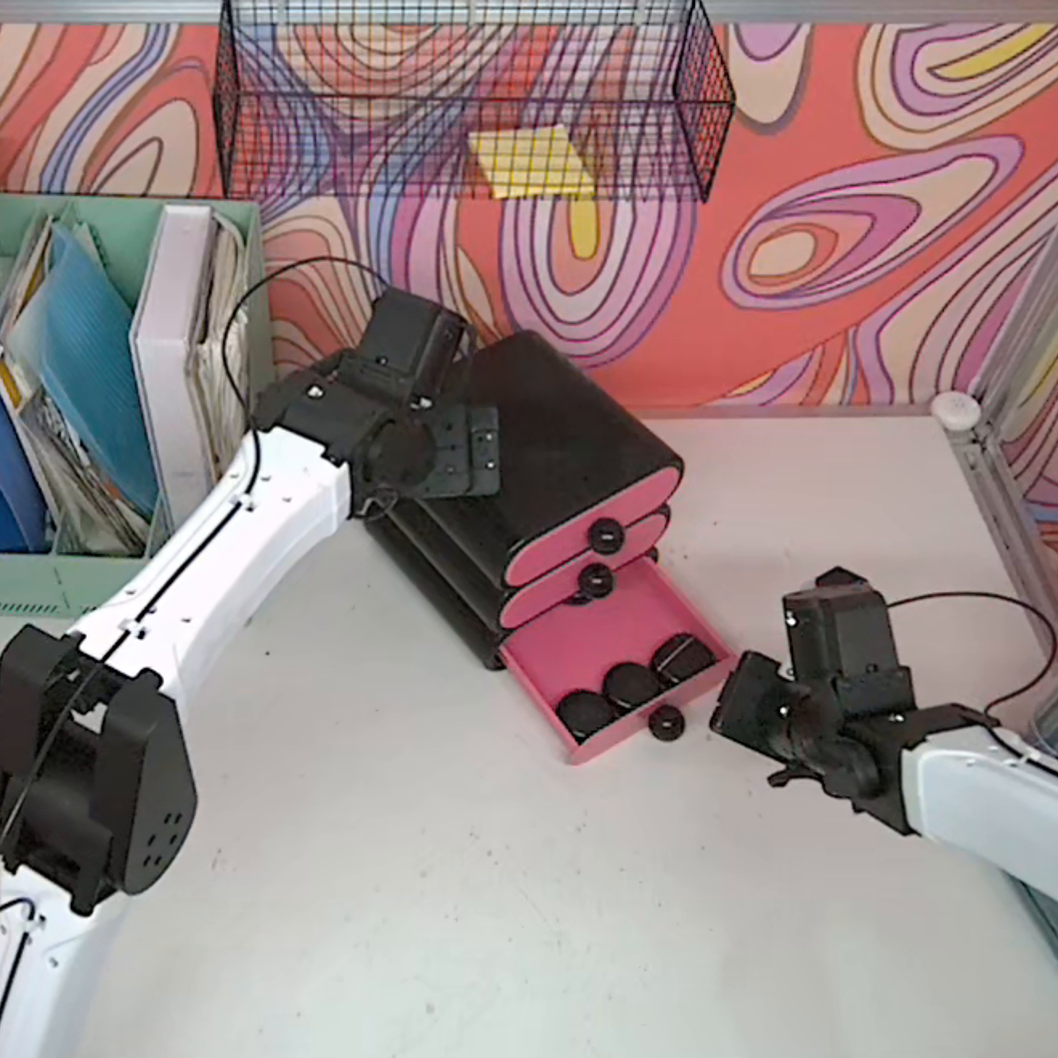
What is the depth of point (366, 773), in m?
0.967
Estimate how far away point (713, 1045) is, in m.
0.844
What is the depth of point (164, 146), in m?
1.035
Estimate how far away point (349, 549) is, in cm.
111.5
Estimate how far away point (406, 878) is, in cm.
91.4
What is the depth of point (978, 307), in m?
1.171
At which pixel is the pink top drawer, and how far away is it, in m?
(606, 532), 0.929 m
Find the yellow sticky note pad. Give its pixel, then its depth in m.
(537, 161), 0.930 m
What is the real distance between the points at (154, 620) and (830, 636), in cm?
42.7
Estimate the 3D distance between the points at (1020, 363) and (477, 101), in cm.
62.5
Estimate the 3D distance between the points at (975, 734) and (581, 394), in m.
0.454
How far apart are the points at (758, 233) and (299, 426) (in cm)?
63.3
